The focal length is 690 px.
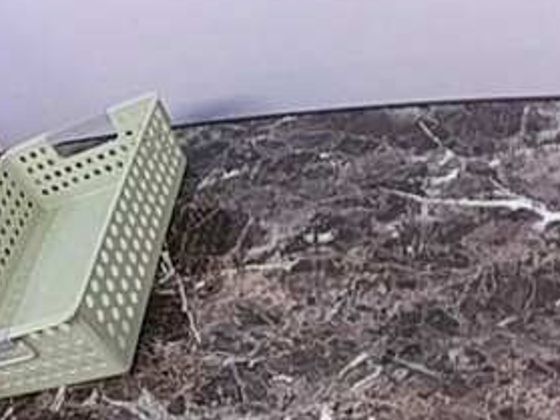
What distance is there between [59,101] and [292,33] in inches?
14.93

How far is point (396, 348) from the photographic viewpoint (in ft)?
1.390

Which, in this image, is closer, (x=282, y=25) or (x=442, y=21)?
(x=442, y=21)

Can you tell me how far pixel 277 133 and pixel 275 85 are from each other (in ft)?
0.222

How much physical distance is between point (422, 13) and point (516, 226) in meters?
0.231

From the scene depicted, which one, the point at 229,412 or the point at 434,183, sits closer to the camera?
the point at 229,412

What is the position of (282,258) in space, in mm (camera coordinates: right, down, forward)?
(2, 37, 534)

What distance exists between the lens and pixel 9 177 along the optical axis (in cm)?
71.7

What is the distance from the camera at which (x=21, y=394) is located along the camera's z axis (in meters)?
0.541

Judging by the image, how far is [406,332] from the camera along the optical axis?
0.431 metres

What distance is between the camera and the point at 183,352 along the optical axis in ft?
1.636

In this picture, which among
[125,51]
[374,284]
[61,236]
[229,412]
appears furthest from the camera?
[125,51]

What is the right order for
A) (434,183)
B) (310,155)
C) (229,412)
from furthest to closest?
1. (310,155)
2. (434,183)
3. (229,412)

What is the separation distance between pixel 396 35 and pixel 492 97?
10.7 cm

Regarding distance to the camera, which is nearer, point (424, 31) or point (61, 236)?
point (424, 31)

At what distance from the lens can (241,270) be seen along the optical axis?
1.782 feet

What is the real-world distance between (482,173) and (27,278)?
450 mm

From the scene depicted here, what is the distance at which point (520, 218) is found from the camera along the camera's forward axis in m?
0.465

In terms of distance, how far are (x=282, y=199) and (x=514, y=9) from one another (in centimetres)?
25.9

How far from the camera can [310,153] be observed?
63.3 cm

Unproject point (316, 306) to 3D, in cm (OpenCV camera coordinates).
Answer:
(2.5, 6.8, 48.1)

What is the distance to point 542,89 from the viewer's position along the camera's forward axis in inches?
23.13

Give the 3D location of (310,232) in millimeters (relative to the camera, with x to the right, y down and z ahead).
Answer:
(24, 18, 544)
